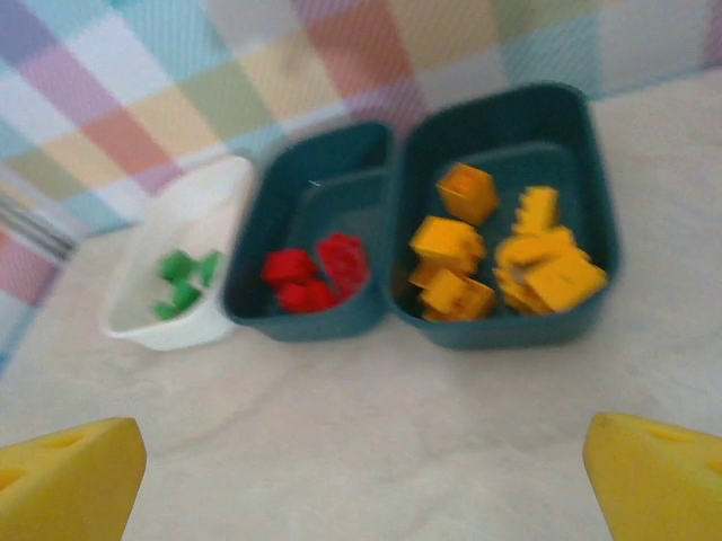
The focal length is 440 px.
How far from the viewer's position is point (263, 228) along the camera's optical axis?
48.8cm

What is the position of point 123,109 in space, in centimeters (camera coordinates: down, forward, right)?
(-20.3, 54.9, -29.0)

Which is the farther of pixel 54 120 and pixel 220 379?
pixel 54 120

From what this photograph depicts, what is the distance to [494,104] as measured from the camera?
1.362 feet

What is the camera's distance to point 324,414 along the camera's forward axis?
373 mm

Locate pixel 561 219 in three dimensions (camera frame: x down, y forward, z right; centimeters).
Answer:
(-4.6, 38.0, 17.7)

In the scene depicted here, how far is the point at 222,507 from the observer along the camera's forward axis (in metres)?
0.363

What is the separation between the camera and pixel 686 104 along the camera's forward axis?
0.396 m

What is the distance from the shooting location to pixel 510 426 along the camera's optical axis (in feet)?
1.005

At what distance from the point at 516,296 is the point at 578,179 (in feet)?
0.457

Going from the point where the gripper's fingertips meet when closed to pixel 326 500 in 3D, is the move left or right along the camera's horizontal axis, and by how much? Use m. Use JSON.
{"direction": "left", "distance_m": 0.023}

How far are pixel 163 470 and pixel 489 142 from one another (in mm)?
448

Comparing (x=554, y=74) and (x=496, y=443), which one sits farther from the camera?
(x=554, y=74)

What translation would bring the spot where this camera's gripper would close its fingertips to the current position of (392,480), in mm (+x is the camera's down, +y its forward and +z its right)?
(116, 226, 25)

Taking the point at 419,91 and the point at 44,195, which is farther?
the point at 44,195

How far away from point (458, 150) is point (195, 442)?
38.6 cm

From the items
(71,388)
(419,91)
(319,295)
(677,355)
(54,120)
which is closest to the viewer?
(677,355)

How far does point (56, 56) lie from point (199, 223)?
0.245 metres

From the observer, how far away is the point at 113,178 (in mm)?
651

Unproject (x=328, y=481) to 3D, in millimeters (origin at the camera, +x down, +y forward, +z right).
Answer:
(161, 339, -21)

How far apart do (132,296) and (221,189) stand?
0.181m

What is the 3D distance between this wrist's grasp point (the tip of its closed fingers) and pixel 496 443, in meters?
0.246

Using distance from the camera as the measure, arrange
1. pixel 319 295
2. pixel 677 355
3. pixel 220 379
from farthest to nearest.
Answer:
1. pixel 220 379
2. pixel 319 295
3. pixel 677 355

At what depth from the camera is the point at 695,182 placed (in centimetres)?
35.0

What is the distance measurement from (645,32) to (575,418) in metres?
0.364

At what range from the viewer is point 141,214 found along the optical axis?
711 mm

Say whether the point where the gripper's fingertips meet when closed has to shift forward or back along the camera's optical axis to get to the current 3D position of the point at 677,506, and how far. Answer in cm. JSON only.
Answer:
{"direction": "back", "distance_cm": 2.5}
